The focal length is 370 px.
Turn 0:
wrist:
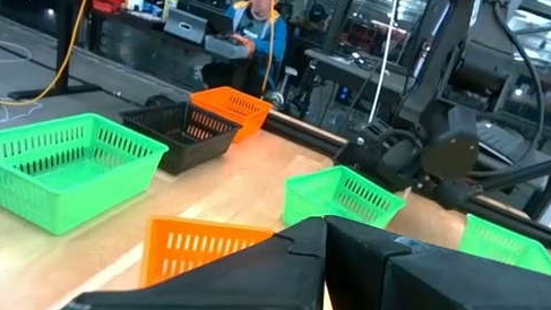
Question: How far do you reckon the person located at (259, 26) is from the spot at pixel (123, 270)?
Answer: 2.09 metres

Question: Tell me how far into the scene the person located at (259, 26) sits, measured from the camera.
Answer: 2.22 metres

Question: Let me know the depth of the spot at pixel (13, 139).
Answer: 0.36 metres

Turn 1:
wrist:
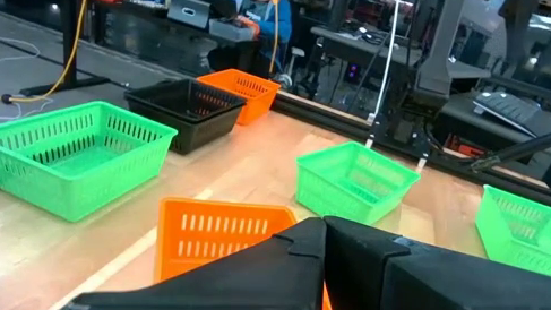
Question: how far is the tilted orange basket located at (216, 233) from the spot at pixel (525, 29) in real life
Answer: 0.42 metres

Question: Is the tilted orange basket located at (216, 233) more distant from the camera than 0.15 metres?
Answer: yes

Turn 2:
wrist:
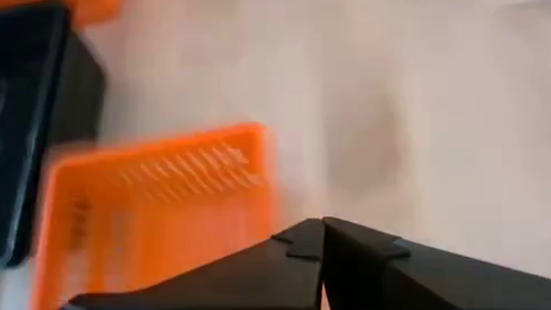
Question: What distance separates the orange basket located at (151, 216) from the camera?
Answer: 0.23 metres

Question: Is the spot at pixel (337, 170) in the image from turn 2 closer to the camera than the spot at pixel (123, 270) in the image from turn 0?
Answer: yes

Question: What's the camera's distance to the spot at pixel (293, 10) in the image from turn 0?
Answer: 2.60 metres

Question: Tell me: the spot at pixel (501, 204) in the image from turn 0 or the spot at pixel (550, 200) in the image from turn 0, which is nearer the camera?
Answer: the spot at pixel (501, 204) in the image from turn 0

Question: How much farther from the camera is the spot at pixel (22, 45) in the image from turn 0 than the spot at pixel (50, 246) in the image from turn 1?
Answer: 2.69 metres

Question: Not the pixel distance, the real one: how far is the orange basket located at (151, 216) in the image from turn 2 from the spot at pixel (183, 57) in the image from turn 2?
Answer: 0.11 metres

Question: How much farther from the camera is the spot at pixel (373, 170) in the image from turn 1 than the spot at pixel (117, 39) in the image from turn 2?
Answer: 0.25 metres

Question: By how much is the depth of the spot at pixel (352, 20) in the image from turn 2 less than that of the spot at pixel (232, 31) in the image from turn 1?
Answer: 1.67 metres

